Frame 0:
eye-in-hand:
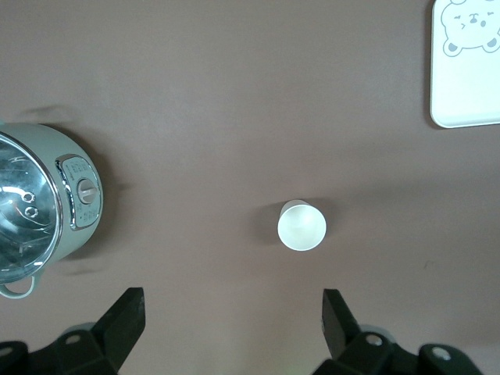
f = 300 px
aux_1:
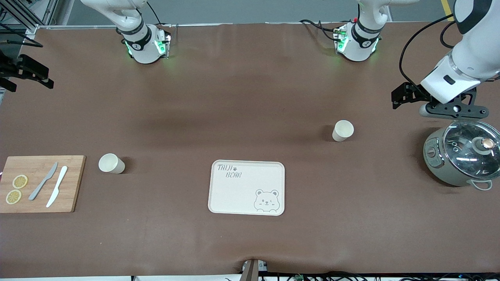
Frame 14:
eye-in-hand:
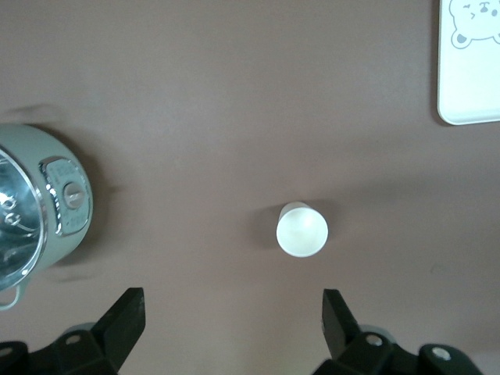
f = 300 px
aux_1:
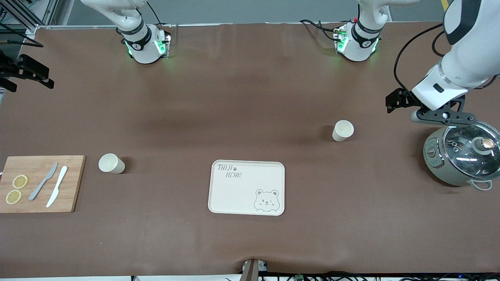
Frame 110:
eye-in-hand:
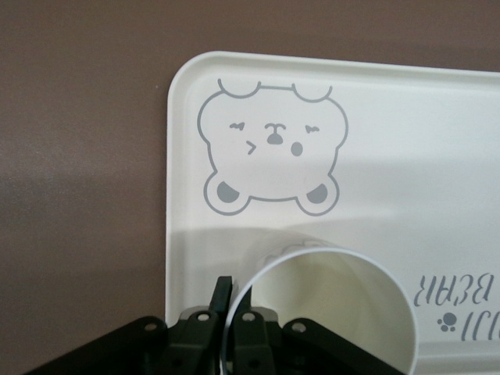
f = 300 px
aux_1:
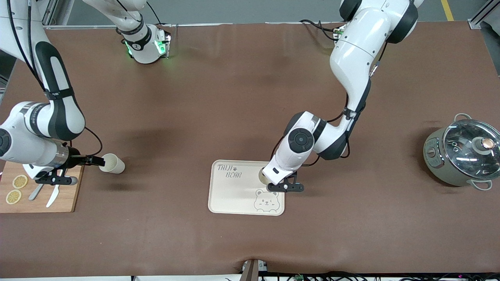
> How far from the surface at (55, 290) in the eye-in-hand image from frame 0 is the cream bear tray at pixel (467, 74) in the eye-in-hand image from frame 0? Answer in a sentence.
Between the cream bear tray at pixel (467, 74) in the eye-in-hand image from frame 0 and the surface at (55, 290) in the eye-in-hand image from frame 0, the distance is 86.7 centimetres.
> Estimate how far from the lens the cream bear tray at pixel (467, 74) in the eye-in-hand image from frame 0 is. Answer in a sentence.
From the look of it, the cream bear tray at pixel (467, 74) in the eye-in-hand image from frame 0 is 50.5 centimetres from the camera.
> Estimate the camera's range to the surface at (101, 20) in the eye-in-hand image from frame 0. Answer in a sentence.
Seen from the camera, the surface at (101, 20) in the eye-in-hand image from frame 0 lies at a depth of 51.0 centimetres.
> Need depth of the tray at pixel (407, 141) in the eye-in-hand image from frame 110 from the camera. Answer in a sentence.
The z-distance from the camera to the tray at pixel (407, 141) in the eye-in-hand image from frame 110 is 21.8 centimetres.
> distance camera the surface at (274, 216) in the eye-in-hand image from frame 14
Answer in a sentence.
The distance between the lens and the surface at (274, 216) in the eye-in-hand image from frame 14 is 53.9 centimetres.
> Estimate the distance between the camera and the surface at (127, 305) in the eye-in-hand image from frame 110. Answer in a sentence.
The surface at (127, 305) in the eye-in-hand image from frame 110 lies at roughly 20.2 centimetres from the camera.
